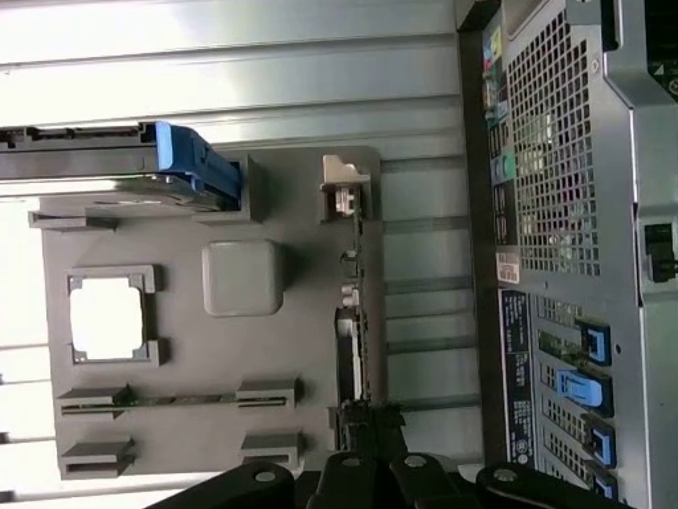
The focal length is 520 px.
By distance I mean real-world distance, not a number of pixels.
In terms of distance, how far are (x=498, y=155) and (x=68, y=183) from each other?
23.1cm

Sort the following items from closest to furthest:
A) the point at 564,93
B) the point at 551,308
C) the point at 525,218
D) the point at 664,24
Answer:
1. the point at 564,93
2. the point at 525,218
3. the point at 551,308
4. the point at 664,24

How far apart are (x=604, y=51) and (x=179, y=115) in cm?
25.4

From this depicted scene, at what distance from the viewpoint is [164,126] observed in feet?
0.579

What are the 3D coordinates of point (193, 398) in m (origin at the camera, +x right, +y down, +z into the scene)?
(-0.093, 0.092, 0.333)

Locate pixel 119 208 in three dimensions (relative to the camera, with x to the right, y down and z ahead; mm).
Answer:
(-109, -23, 260)

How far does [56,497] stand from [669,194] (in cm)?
40.1

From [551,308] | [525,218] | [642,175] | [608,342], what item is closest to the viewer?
[642,175]

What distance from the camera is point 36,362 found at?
13.74 inches

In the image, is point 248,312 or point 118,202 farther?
point 118,202

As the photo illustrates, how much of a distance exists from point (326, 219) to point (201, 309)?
0.104 meters

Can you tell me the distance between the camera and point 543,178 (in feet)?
0.816

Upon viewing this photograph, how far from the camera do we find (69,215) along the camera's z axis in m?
0.291

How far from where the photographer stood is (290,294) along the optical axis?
340 mm

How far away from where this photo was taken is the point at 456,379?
0.345m

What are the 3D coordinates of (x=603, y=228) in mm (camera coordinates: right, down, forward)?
(100, -10, 196)

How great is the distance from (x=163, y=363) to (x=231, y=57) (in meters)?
0.204

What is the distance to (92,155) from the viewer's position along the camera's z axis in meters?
0.186

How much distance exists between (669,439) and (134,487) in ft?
1.056

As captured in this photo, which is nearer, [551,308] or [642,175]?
[642,175]

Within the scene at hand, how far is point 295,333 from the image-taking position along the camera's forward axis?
340 mm

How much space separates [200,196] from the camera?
0.250m

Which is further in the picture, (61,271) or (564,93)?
(61,271)
